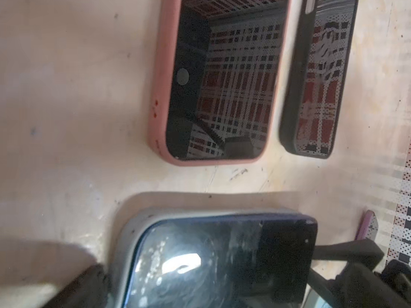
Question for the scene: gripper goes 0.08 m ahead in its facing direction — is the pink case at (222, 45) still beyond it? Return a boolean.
False
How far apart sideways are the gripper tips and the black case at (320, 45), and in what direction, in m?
right by 0.069
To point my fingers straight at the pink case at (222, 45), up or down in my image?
up
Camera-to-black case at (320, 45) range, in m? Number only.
0.176
